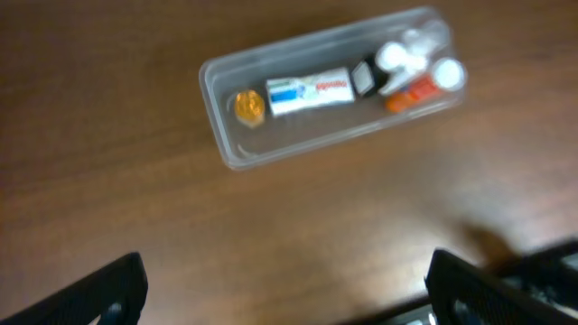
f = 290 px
tool tip to the container near (292, 134) along axis (mm): 354
